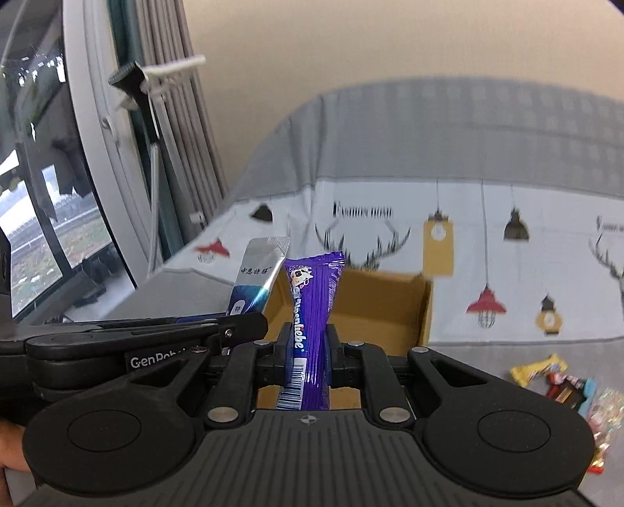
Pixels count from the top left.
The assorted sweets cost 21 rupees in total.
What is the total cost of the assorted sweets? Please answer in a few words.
21 rupees
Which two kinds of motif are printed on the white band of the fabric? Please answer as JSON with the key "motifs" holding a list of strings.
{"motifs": ["hanging lamps", "deer antlers"]}
What's the distance from my viewpoint to the purple Alpenliebe candy stick at pixel x=312, y=308? (in centimeters)
Looks like 13.6 centimetres.
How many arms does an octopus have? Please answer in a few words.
Eight arms
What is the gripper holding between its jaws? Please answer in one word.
Packet
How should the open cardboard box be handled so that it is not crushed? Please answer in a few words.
Grip one wall gently
